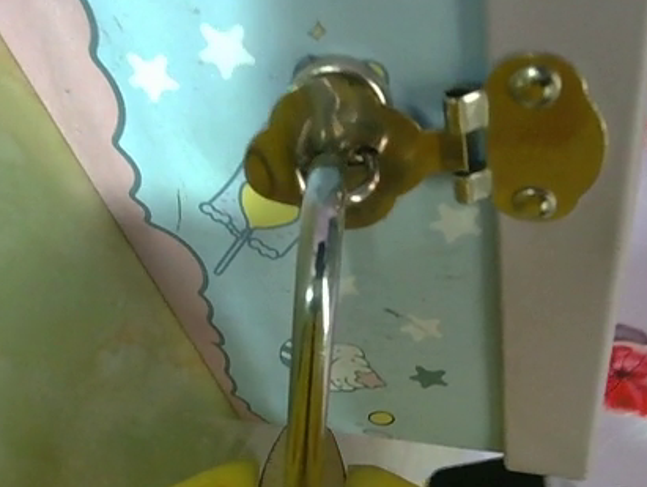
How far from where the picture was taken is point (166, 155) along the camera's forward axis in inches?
3.44

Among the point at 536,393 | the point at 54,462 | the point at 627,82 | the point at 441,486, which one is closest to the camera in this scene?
the point at 627,82

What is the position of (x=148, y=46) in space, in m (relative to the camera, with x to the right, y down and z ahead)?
(-0.021, -0.024, 0.075)

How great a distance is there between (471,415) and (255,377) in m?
0.044

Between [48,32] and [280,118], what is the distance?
3.2 centimetres

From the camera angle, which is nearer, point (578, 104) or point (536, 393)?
point (578, 104)

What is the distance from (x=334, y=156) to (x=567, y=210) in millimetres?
28

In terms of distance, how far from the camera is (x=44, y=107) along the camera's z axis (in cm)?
8.5

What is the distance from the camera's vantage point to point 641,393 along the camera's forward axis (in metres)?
0.580

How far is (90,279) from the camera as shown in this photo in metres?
0.095

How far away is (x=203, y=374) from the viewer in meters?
0.128

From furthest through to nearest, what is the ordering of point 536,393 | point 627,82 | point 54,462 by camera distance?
point 536,393
point 54,462
point 627,82

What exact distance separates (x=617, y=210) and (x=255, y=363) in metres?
0.075

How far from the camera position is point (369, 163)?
7.5 cm

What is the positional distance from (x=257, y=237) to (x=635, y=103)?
0.055 m

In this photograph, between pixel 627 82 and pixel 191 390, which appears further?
pixel 191 390

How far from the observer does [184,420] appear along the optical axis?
12.1 cm

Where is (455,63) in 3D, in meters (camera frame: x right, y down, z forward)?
(0.014, -0.019, 0.068)

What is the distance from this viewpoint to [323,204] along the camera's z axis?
73mm

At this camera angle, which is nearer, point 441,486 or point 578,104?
point 578,104

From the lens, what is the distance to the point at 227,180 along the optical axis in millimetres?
89

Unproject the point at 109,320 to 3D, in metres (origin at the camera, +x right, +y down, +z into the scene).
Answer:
(-0.035, 0.013, 0.099)

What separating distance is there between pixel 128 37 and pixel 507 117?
0.045 meters
